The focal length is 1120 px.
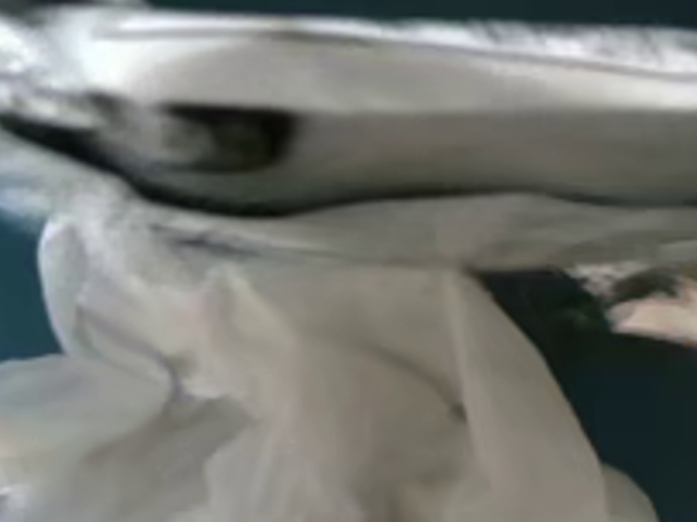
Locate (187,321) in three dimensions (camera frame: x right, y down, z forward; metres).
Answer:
(-0.014, 0.005, 0.103)

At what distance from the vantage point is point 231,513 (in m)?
0.103

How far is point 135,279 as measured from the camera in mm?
103

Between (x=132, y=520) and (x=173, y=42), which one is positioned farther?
(x=132, y=520)

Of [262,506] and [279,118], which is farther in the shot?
[262,506]

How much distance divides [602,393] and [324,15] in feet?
0.144

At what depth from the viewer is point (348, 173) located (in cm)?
8.3

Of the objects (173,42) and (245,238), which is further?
(245,238)

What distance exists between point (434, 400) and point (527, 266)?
1.5cm

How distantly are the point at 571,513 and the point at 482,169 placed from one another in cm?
3.0

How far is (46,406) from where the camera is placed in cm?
10.7

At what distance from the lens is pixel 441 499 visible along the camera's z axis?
0.097m

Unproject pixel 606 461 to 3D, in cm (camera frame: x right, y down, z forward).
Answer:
(2.5, 1.9, 10.4)

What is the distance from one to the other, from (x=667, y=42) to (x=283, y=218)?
0.037m

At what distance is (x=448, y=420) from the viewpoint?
0.099 meters

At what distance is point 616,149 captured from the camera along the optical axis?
0.253 feet

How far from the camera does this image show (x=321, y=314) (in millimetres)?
101

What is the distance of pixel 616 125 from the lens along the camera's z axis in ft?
0.239

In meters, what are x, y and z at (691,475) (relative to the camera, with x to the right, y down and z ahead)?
(0.033, 0.021, 0.105)

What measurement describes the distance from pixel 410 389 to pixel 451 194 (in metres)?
0.021
